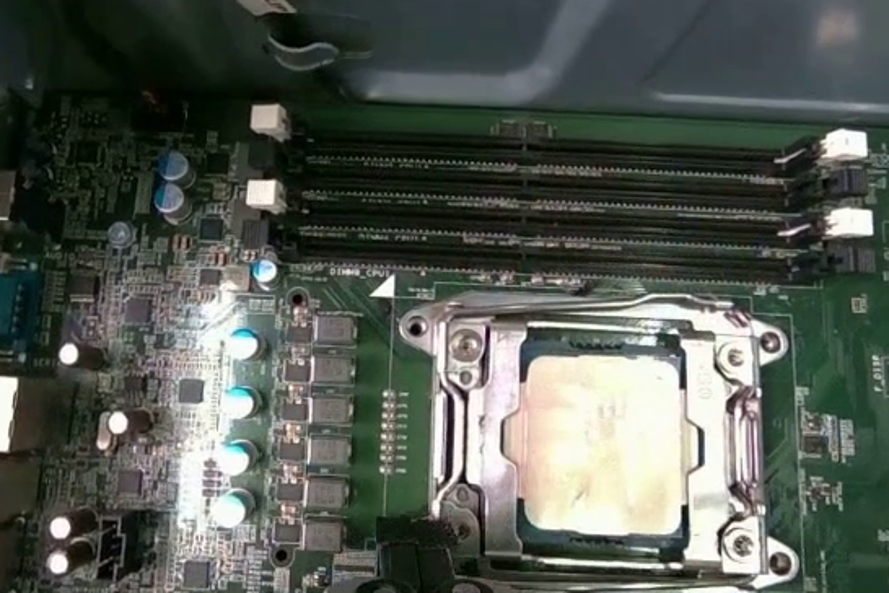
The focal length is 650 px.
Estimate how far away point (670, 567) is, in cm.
15.8
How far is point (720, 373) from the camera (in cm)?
16.4
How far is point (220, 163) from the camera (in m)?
0.179
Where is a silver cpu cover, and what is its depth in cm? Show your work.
Pixel: (598, 422)
Edge pixels: (434, 443), (761, 446)
Span in pixels = sqrt((761 - 434)**2 + (446 - 443)**2) = 327 px
Real span ~ 8.2 cm
Depth = focal length * real span / span in pixels = 650 * 8.2 / 327 = 16.3 cm
